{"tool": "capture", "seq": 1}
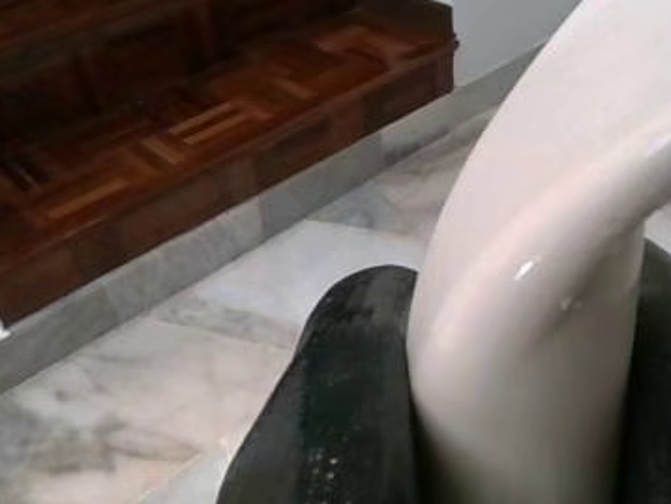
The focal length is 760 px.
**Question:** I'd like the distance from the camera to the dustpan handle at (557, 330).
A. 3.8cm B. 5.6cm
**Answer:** B

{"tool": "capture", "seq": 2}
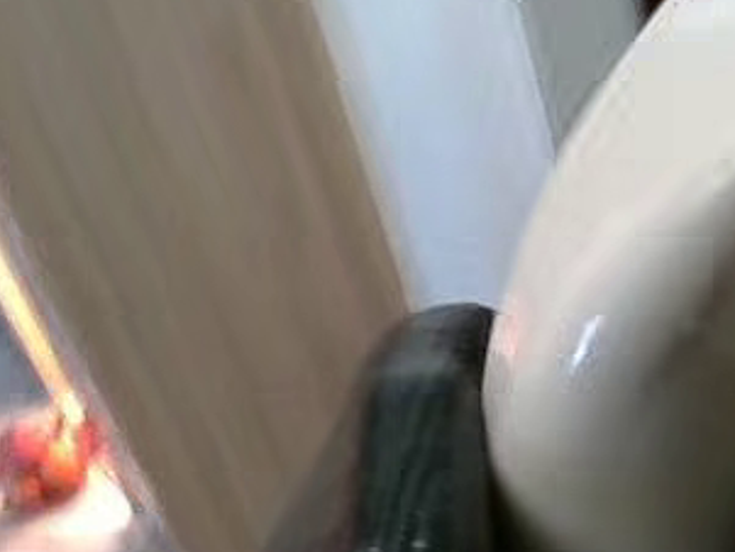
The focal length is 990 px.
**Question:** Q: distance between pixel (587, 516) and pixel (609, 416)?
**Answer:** 0.9cm.

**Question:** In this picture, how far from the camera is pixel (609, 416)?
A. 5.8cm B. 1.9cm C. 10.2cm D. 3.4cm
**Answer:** A

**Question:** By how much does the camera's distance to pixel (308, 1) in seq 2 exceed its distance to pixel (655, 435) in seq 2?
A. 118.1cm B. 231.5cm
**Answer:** A

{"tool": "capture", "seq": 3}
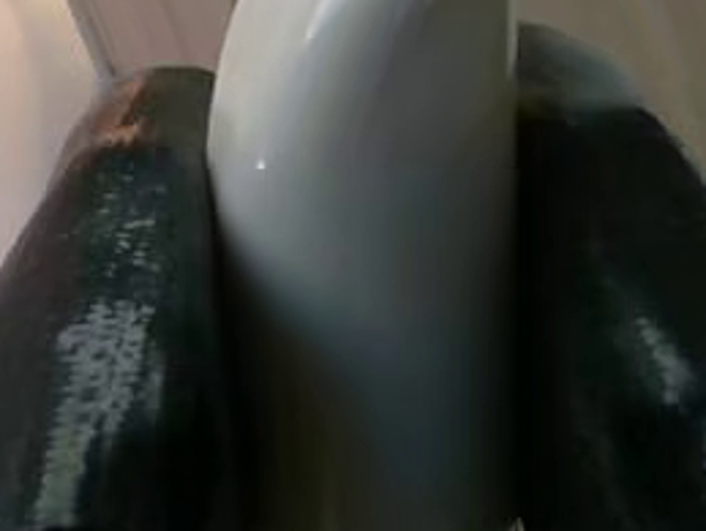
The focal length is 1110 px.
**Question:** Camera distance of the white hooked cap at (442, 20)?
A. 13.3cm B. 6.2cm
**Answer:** B

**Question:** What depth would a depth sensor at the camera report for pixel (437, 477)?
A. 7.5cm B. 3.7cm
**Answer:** A

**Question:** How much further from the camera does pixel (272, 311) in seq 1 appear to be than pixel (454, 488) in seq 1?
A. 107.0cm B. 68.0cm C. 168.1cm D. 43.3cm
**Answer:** A

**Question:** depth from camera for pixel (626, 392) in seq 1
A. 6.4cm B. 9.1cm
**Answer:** A

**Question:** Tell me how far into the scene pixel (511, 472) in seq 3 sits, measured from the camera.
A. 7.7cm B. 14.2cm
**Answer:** A

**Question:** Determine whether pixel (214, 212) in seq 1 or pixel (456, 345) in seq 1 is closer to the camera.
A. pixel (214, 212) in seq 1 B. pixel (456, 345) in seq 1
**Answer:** B

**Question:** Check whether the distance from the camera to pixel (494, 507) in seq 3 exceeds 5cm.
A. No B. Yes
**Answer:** B

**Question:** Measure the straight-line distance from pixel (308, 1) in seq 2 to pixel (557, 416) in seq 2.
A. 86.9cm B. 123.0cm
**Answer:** B

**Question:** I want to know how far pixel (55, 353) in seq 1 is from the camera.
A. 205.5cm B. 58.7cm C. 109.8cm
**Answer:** C

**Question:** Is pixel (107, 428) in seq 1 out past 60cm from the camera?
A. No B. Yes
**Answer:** B

